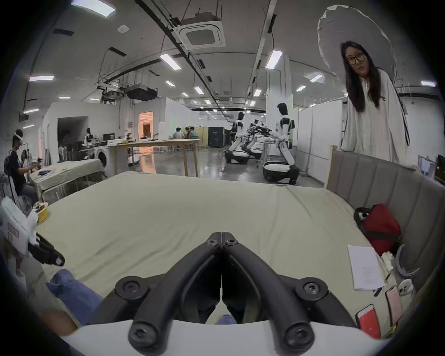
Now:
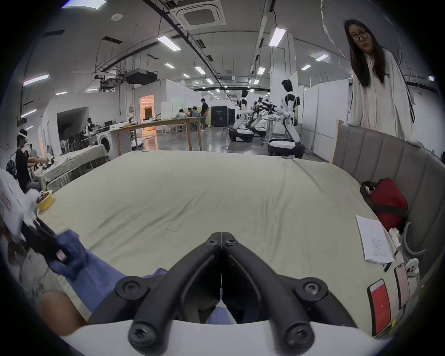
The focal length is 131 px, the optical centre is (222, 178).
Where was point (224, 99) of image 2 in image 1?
[221, 119]
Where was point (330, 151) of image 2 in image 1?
[325, 173]
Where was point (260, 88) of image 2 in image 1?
[256, 110]
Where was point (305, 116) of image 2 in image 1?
[300, 138]
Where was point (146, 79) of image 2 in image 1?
[146, 96]
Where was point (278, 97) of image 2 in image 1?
[274, 120]
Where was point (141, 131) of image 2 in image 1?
[138, 148]
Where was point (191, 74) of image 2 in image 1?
[190, 94]
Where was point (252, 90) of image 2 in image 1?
[248, 111]
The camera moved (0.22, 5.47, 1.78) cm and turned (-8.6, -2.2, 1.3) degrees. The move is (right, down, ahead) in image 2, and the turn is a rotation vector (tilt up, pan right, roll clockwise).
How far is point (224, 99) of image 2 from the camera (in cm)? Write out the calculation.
In image 1: (221, 119)
Lens distortion: too large to triangulate
Depth by eye ≈ 685.6 cm
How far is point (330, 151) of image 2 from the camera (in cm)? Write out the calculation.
In image 1: (325, 173)
Lens distortion: too large to triangulate
Depth by eye ≈ 206.7 cm
